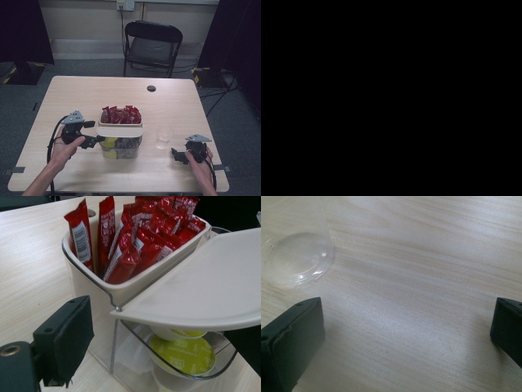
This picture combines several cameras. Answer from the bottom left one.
Input: Report the point-to-point distance between the surface at 72,239 and the surface at 92,258. Give it in cm.
Output: 3.3
Input: Now find how far the surface at 44,228 is from the surface at 113,363. Give it in cm.
Output: 33.0
Input: Along the viewing direction, how far away is the surface at 113,363? Give it in cm.
Output: 17.8
Input: Based on this photo, what's the distance between the surface at 87,368 and the surface at 35,257? Give it in cm.
Output: 21.8
Input: Range to the surface at 44,228? Give it in cm.
Output: 37.8
Input: how far behind the surface at 72,239, depth-wise, is the surface at 92,258? Give it in cm.
Output: 3.2
Input: What is the depth value of the surface at 87,368? Give it in cm.
Output: 20.6
